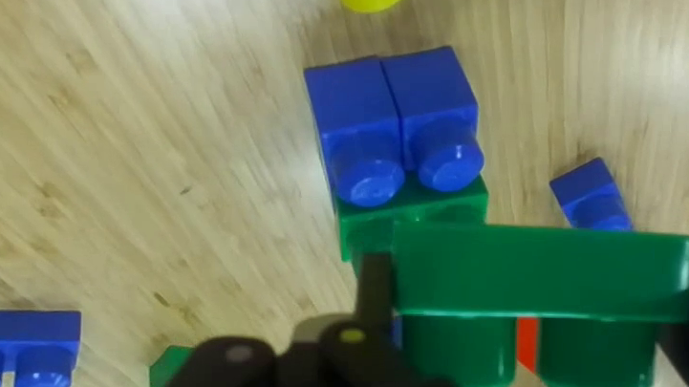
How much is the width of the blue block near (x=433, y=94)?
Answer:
3.0 cm
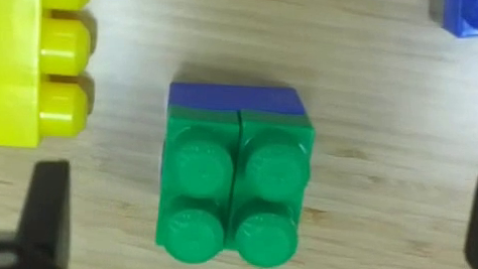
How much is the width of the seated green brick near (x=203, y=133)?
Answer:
3.1 cm
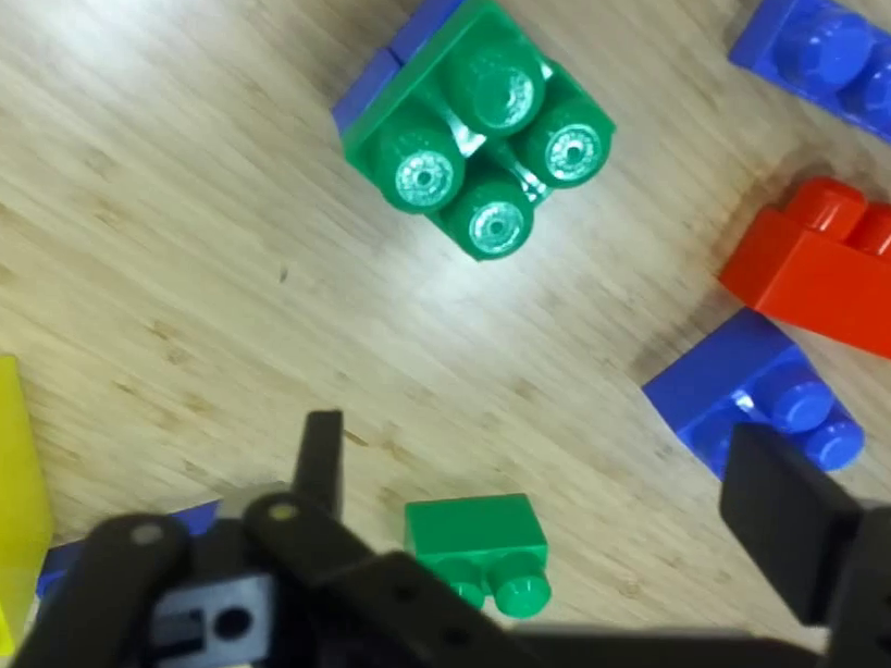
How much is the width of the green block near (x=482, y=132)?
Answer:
6.1 cm
